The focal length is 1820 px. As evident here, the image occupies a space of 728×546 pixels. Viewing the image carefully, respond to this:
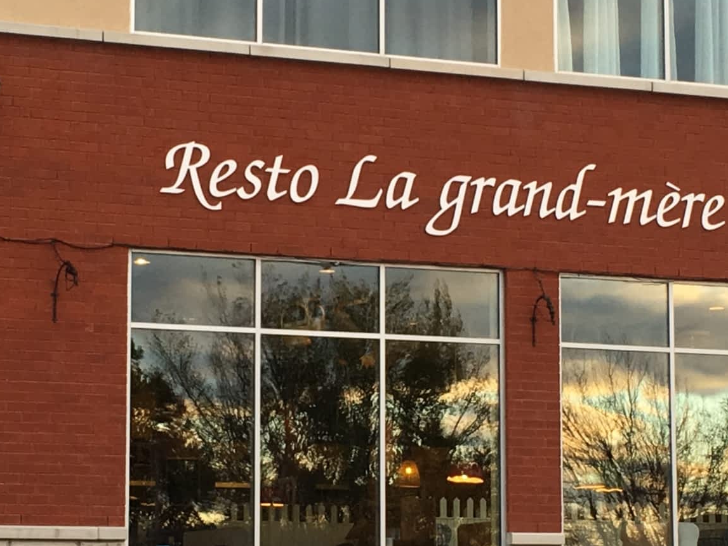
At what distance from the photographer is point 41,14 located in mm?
16331

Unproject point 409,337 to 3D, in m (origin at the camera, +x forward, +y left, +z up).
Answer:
(17.24, -0.42, -0.61)

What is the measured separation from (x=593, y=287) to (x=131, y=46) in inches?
202

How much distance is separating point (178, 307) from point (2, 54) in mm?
2755

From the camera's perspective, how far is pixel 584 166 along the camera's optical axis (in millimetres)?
18059

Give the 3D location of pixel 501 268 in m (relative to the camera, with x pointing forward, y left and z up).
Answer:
(17.64, -1.32, 0.04)

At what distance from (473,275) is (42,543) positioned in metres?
4.90

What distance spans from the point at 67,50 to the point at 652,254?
239 inches

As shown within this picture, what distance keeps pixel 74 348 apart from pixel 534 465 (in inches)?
180

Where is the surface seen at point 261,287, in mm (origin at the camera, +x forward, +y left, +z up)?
(16805, 949, -137)

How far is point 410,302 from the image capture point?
17.3 m

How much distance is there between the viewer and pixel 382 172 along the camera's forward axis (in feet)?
56.9

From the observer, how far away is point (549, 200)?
1789cm

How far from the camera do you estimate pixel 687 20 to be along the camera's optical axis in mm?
18848

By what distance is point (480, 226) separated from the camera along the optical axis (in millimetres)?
17593

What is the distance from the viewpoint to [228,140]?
1686 cm

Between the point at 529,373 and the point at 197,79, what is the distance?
4.21 meters

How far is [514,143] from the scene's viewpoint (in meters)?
17.9
